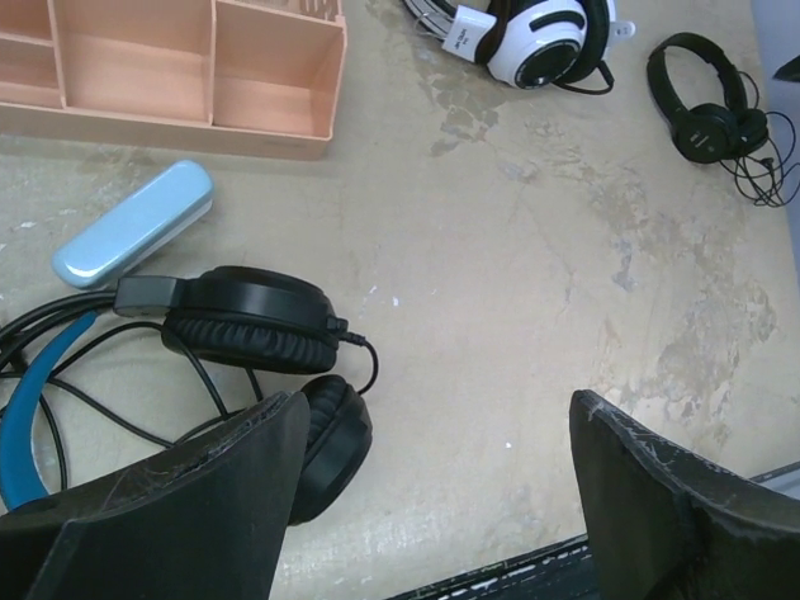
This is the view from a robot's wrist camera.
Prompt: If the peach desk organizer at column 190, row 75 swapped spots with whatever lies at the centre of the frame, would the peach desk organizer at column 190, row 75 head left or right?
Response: right

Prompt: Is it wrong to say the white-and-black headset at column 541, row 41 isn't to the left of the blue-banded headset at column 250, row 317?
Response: no

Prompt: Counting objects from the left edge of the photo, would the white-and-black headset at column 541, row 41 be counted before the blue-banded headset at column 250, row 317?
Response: no

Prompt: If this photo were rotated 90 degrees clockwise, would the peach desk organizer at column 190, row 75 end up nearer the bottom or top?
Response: top

